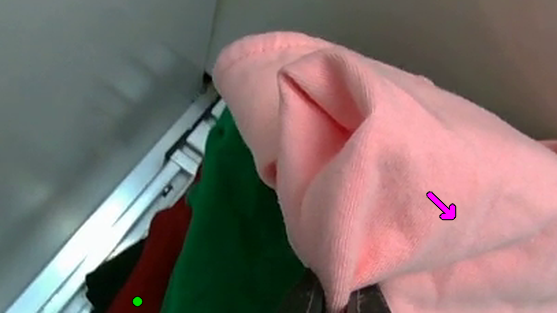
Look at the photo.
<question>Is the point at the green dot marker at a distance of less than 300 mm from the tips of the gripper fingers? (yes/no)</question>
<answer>yes</answer>
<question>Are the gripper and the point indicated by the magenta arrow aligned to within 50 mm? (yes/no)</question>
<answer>yes</answer>
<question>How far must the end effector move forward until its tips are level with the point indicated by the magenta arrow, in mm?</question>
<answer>8</answer>
